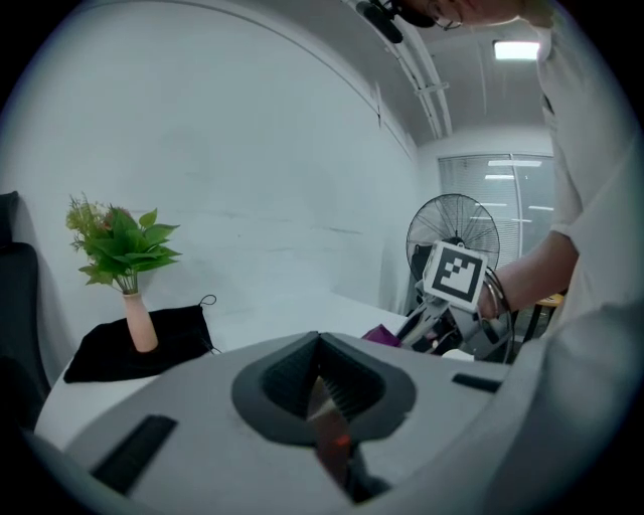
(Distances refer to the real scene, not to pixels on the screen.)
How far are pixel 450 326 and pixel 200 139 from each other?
0.70 m

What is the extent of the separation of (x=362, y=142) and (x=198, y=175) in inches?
37.31

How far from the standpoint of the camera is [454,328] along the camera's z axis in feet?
0.48

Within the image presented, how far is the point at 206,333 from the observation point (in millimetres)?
299

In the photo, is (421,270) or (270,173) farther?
(421,270)

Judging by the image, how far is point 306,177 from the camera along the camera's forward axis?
581 mm

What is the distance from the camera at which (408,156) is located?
148.0 centimetres

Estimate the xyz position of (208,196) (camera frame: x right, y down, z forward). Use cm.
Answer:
(-32.9, -17.7, 36.1)

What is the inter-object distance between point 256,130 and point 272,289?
0.58 m

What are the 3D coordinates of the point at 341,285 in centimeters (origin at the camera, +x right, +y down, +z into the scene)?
(10.2, 14.8, 80.4)

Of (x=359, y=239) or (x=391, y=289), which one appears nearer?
(x=359, y=239)

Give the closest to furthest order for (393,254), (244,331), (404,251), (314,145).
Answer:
1. (244,331)
2. (314,145)
3. (393,254)
4. (404,251)

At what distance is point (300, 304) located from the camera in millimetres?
567

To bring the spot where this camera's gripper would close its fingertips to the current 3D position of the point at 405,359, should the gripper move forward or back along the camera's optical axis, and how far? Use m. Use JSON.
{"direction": "back", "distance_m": 0.046}

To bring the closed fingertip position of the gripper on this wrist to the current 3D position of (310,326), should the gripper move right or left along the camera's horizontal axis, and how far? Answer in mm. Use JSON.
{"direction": "left", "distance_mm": 43}

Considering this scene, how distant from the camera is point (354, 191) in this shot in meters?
0.81

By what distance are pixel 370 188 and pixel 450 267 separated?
92.0 centimetres

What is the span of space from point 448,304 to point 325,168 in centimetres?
70.0

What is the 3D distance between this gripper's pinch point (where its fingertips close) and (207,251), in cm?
44.0

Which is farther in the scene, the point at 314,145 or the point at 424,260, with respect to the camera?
the point at 424,260

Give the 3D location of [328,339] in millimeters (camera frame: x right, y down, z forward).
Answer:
(4, 55, 94)

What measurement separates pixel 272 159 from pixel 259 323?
1.800ft

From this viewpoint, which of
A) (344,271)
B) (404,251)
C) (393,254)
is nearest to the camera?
(344,271)

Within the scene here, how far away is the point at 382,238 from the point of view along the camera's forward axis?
109.5cm

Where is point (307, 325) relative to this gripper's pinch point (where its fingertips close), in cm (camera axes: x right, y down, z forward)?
(-5.2, 14.3, 30.6)

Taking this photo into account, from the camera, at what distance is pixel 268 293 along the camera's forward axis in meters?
0.53

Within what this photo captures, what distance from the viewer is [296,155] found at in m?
0.54
